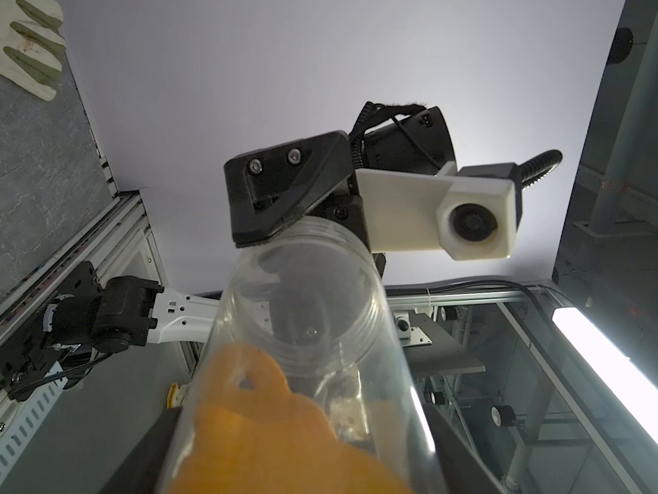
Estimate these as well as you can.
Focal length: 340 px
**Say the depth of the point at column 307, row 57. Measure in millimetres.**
591mm

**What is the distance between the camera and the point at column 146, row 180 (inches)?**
26.1in

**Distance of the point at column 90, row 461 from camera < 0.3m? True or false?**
False

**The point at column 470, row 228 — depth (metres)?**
0.160m

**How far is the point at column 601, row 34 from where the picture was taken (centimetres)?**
63.0cm

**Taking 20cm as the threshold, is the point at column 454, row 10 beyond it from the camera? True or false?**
True

